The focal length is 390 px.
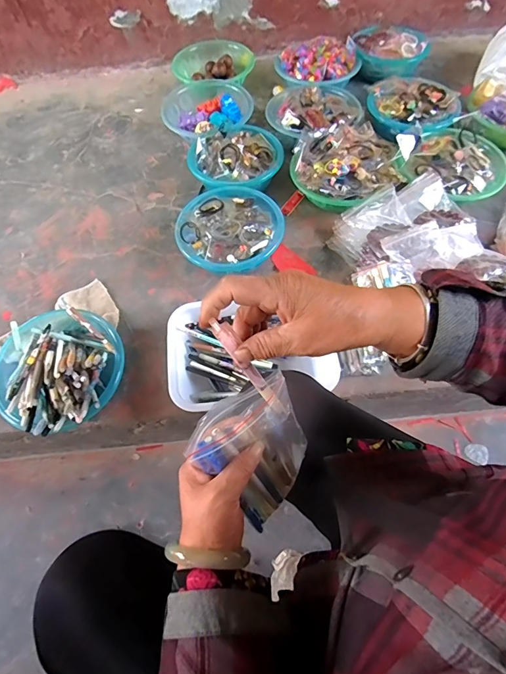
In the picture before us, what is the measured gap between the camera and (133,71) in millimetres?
1281

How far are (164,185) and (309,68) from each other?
53.1cm

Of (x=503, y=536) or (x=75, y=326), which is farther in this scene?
(x=75, y=326)

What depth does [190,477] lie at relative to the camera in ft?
1.13

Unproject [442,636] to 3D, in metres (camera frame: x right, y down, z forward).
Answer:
(0.103, 0.164, 0.213)

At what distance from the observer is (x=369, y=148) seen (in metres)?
0.88

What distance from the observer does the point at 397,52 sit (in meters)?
1.12

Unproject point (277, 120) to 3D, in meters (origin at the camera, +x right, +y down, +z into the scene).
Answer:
(0.063, -0.567, 1.018)

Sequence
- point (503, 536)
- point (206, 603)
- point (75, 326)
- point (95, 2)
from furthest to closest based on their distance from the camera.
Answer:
point (95, 2) → point (75, 326) → point (206, 603) → point (503, 536)

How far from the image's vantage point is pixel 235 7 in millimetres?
1183

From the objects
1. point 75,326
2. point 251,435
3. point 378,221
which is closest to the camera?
point 251,435

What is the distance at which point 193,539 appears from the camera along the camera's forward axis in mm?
322

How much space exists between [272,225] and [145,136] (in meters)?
0.57

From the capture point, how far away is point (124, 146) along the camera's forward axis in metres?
1.08

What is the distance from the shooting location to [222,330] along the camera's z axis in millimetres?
299

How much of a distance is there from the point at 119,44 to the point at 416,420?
4.645 feet

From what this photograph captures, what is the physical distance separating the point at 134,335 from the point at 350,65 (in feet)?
3.27

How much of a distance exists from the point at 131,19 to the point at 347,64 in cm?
67.0

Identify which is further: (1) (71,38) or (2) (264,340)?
(1) (71,38)

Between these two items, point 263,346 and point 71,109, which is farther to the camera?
point 71,109

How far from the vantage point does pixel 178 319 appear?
72.9 cm

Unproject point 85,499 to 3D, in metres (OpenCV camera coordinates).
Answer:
(-0.353, 0.342, 0.809)

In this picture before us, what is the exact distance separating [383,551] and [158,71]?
4.859ft
